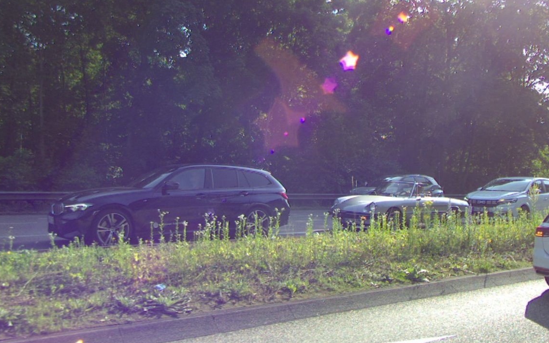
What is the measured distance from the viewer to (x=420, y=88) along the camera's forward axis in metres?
32.6

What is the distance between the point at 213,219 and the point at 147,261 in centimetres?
101

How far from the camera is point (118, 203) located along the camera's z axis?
7758mm

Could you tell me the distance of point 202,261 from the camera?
6010 mm

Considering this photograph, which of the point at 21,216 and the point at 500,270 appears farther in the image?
the point at 21,216

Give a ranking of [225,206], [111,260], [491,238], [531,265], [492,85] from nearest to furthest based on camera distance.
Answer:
1. [111,260]
2. [531,265]
3. [225,206]
4. [491,238]
5. [492,85]

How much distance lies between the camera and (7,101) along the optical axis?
25571 mm

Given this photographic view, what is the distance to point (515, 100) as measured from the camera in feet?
103

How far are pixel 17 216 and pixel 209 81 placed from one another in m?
10.8

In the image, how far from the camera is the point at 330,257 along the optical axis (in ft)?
24.2

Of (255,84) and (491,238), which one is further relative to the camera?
(255,84)

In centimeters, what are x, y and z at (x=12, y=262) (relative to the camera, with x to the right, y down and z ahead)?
(-295, 98, 513)

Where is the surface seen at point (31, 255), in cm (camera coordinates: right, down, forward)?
(-290, 97, 547)

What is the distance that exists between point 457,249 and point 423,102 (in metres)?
26.7

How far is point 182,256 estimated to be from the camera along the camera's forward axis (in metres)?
6.38

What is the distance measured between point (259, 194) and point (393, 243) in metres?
2.61

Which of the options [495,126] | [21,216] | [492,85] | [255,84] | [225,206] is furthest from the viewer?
[495,126]

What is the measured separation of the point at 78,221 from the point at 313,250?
3.71 meters

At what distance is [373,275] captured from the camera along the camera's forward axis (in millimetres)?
6934

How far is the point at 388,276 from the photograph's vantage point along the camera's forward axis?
6.96m

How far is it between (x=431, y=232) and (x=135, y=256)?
5.53m

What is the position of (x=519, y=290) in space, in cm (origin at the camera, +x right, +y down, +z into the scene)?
(342, 161, 694)

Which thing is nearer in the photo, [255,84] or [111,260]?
[111,260]
